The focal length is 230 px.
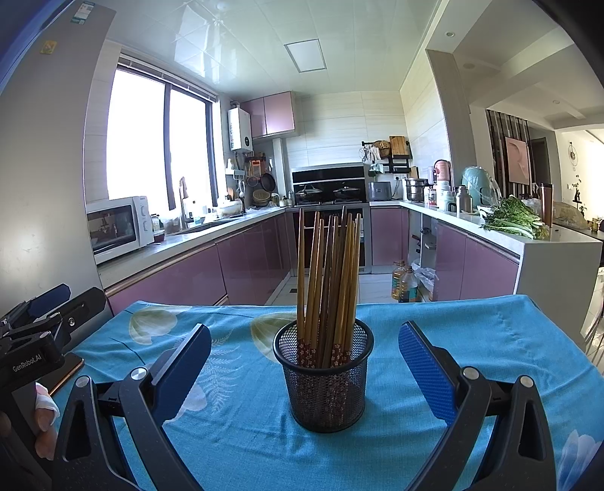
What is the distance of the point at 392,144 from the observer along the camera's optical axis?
241.0cm

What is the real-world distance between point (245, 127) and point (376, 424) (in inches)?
111.97

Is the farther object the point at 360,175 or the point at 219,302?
the point at 360,175

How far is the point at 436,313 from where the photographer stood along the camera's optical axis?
33.7 cm

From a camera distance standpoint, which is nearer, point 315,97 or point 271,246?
point 271,246

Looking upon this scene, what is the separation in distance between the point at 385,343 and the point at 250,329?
218 mm

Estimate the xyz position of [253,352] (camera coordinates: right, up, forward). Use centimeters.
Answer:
(-7.4, -13.7, 32.6)

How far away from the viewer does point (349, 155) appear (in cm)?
260.1

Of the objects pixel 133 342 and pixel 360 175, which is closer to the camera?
pixel 133 342

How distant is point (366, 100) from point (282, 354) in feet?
10.317

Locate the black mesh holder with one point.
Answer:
(324, 382)

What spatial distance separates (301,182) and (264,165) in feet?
1.828

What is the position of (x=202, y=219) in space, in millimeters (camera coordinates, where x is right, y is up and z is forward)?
(-826, 350, 1766)

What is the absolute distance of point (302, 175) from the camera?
2664 mm

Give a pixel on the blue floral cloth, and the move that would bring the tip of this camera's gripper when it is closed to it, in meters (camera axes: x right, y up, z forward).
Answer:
[491, 340], offset (0.281, -0.081, 0.118)

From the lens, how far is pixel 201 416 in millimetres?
205

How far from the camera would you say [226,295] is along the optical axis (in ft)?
4.157

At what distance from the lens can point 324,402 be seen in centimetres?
17.2

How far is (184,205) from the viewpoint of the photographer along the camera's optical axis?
1554 mm
